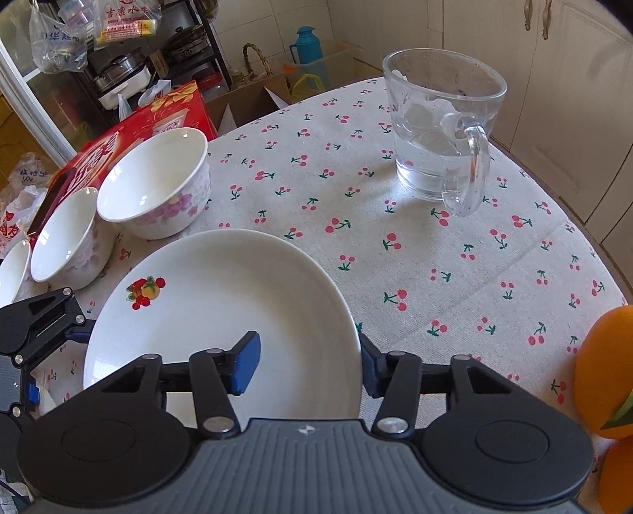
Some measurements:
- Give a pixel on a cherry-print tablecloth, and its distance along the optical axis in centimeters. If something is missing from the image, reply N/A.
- (415, 245), 19cm
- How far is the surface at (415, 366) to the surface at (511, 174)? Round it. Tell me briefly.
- Going straight from the surface at (415, 366) to the surface at (511, 174) covers 23cm.
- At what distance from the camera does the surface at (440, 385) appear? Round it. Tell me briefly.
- The distance from the camera to the surface at (440, 385) is 8cm.
